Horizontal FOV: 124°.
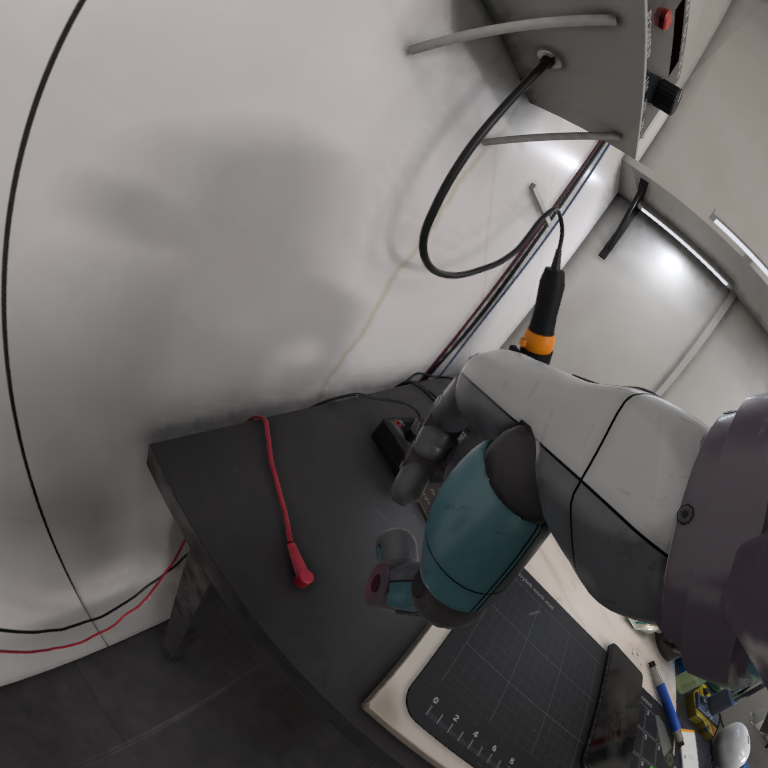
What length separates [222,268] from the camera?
0.174 metres

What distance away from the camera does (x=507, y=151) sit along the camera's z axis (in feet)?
0.864

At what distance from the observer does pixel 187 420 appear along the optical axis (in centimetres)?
24.0

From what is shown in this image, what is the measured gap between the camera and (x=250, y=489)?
224 millimetres

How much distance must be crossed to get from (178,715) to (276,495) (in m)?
0.768

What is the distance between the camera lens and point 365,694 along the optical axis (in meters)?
0.148

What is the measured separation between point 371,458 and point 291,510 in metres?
0.110

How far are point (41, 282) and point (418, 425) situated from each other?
1.029 ft

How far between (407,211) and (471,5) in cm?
16.2

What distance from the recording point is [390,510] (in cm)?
28.5

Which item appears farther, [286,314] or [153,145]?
[286,314]

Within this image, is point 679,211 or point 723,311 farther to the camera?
point 723,311

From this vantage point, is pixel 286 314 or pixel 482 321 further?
pixel 482 321

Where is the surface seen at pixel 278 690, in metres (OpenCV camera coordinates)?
(-0.258, 0.749, 0.612)

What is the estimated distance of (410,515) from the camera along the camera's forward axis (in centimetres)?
29.3

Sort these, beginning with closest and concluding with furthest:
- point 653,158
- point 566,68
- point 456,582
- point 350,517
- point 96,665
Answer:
point 456,582 < point 566,68 < point 350,517 < point 96,665 < point 653,158

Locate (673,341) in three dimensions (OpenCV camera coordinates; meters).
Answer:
(0.663, -0.097, 0.621)

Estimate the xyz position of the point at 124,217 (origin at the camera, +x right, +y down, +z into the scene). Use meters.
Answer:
(-0.111, -0.071, 0.112)

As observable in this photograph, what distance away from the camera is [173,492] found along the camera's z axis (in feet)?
0.612

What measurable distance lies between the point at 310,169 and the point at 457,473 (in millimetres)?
166

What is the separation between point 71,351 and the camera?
0.131 meters

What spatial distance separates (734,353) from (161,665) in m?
1.486

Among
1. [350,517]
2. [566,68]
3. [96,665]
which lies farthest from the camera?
[96,665]
